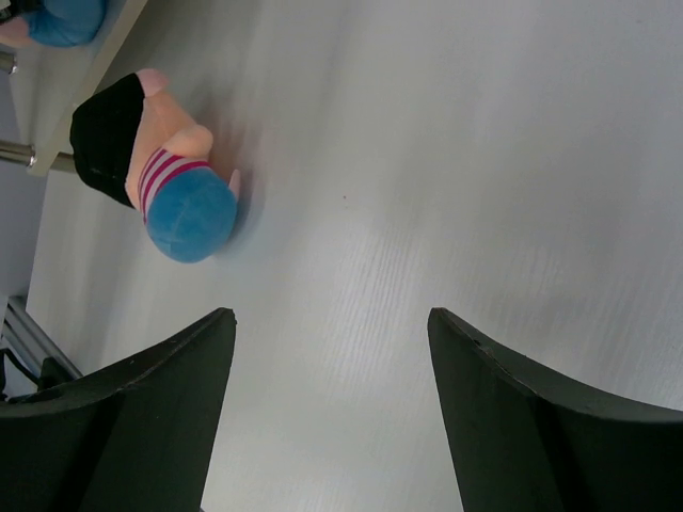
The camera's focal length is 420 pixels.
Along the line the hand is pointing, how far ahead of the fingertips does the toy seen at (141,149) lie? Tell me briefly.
Around 202 millimetres to go.
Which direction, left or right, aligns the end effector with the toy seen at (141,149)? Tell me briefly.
The toy seen at (141,149)? left.
